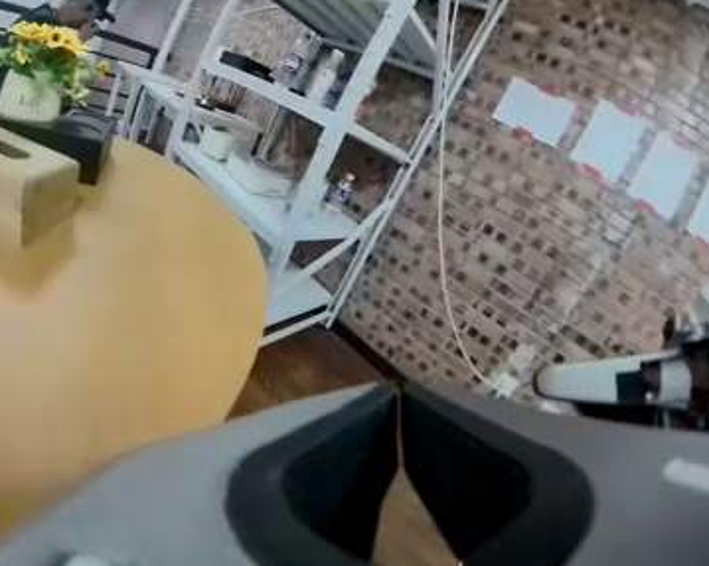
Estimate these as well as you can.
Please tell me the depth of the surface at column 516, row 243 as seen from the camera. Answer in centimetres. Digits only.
106.7
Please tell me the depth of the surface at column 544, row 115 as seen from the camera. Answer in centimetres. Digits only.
91.1
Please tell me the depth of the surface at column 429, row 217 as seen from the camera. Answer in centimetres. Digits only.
124.0
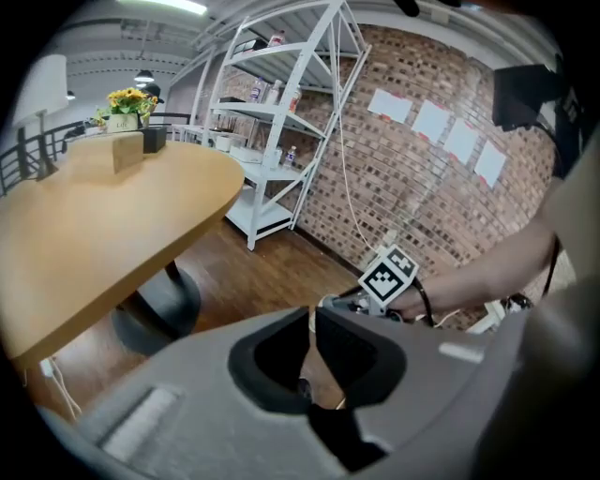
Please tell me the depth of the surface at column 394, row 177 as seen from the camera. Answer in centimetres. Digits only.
88.9
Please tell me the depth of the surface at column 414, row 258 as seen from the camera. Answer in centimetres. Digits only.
98.8
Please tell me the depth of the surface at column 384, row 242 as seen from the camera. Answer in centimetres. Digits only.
108.5
